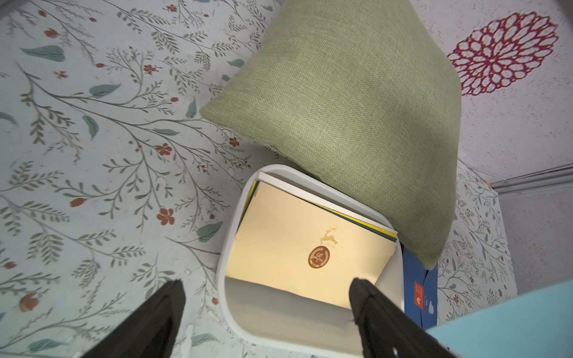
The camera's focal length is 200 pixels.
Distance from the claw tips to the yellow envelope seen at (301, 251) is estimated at 12.7 centimetres.
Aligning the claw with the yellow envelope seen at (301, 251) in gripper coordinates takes 3.0 centimetres to the right and 7.6 centimetres down.
